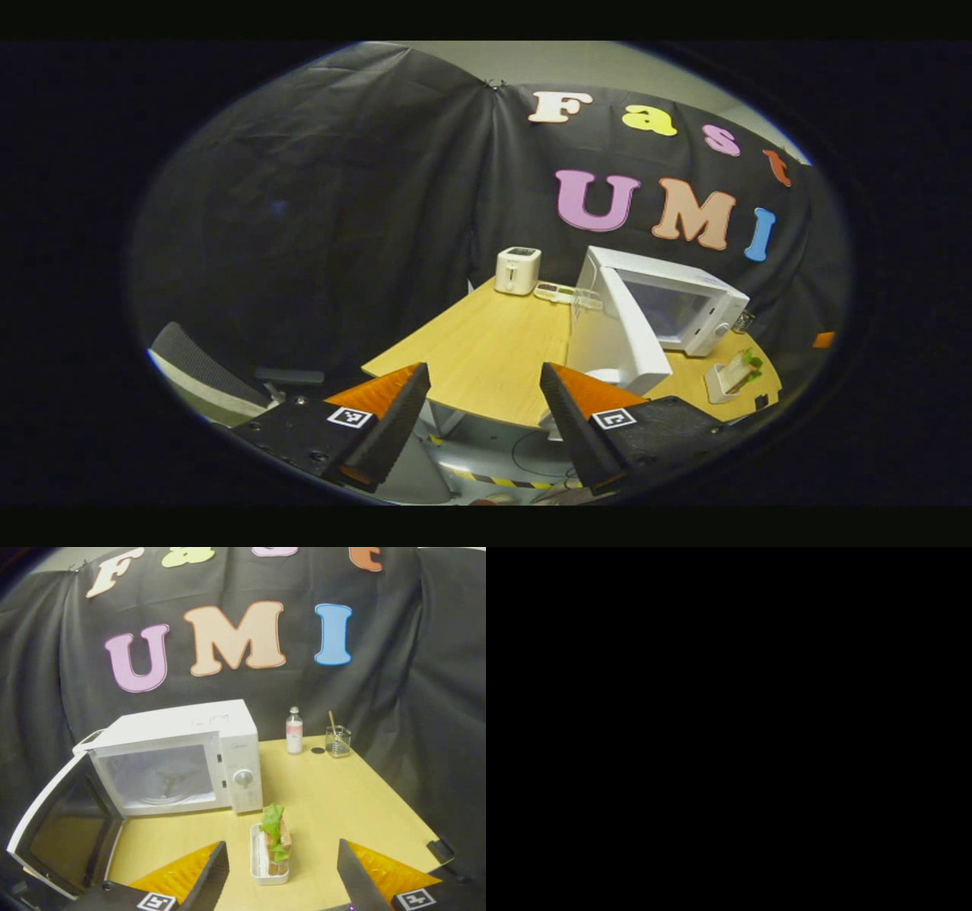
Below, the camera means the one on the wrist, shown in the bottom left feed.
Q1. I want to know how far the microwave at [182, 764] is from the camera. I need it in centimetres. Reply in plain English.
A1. Somewhere near 70.1 cm.

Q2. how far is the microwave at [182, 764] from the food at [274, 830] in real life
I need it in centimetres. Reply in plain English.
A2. It's about 45.2 cm.

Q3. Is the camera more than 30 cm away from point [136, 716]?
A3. yes

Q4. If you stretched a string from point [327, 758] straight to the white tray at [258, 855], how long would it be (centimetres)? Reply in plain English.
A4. Best guess: 50.3 cm.

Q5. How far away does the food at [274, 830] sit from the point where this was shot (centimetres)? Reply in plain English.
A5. 32.5 cm, roughly.

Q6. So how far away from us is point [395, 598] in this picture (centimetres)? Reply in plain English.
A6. Estimated at 66.2 cm.

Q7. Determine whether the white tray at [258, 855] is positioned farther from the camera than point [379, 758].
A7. no

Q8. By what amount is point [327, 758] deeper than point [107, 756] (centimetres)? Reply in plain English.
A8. Something like 31.0 cm.

